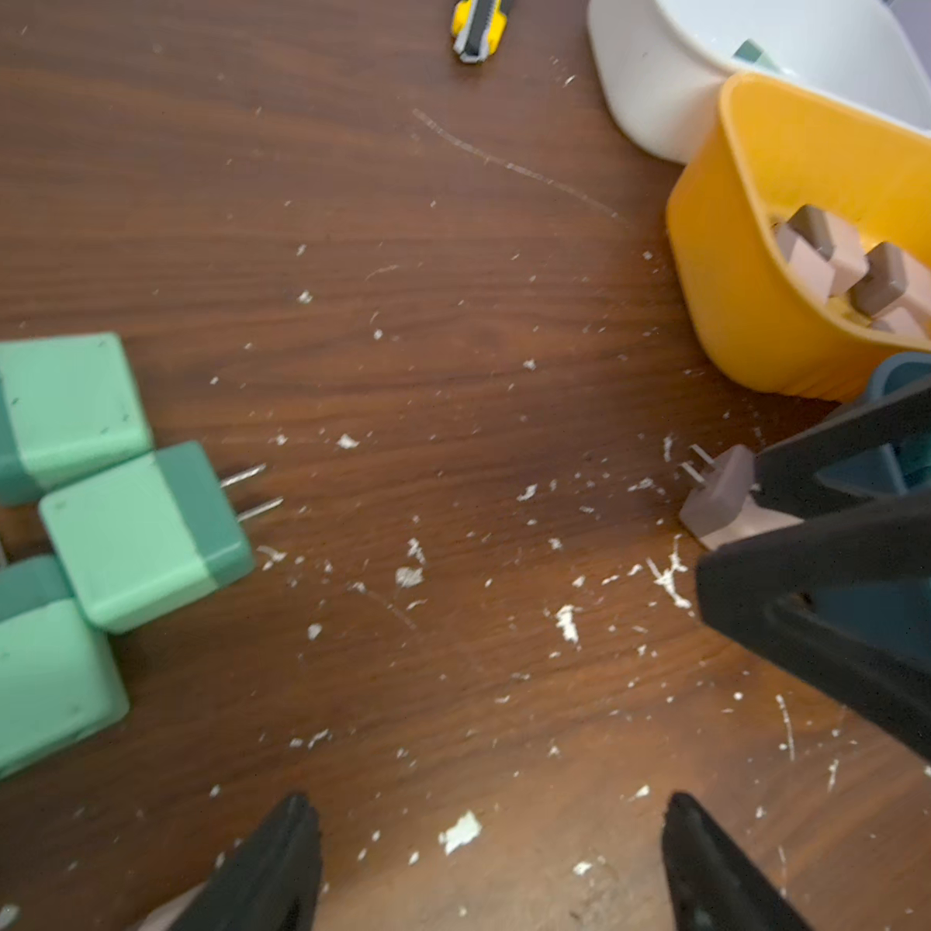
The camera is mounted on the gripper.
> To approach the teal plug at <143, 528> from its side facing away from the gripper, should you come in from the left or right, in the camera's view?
Left
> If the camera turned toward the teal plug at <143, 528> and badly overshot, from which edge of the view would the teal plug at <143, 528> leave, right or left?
Right
